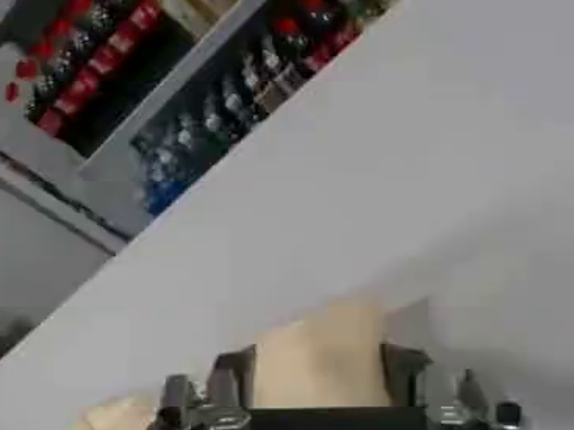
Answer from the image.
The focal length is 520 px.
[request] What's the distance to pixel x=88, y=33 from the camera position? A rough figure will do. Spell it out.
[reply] One hundred twenty centimetres
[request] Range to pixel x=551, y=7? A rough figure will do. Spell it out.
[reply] Thirty centimetres
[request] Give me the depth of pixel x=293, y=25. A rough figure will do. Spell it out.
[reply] One hundred twenty-one centimetres
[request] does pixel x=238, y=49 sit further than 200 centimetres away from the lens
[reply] No
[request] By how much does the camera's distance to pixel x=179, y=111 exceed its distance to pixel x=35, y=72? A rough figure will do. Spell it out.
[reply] Twenty-two centimetres
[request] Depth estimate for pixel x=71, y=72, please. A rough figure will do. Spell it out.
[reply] One hundred twenty-four centimetres
